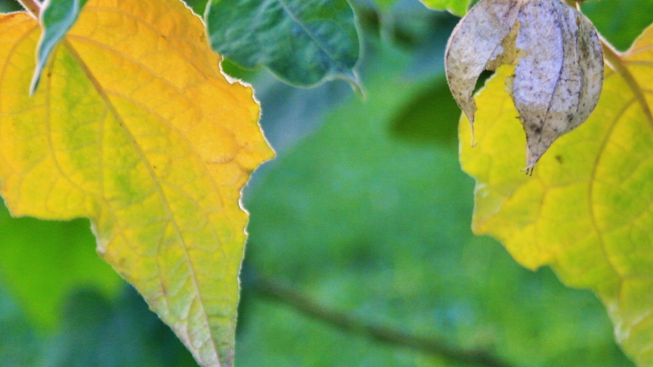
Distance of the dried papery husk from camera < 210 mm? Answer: No
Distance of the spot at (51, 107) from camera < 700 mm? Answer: Yes
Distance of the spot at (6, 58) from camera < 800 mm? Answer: Yes
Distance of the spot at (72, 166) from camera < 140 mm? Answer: No
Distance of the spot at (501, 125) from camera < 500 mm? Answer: Yes
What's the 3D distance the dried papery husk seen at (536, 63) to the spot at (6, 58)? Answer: 115 mm
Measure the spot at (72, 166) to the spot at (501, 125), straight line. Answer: 93 mm
